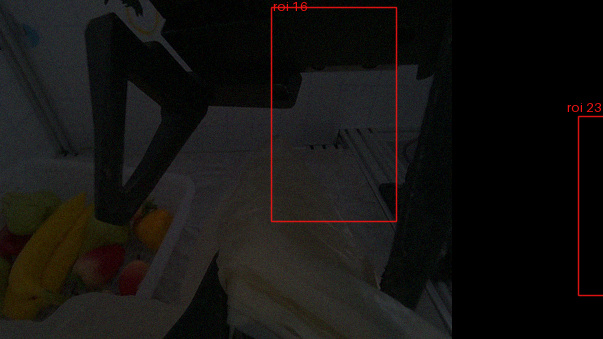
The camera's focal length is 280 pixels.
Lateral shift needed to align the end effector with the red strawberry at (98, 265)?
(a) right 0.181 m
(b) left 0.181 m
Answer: b
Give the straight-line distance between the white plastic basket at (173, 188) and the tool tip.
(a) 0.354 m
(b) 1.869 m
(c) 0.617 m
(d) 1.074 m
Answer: a
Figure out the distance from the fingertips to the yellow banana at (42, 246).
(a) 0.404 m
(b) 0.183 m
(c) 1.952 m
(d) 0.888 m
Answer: a
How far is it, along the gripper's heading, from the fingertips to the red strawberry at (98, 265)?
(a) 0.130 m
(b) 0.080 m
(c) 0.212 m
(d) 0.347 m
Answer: c
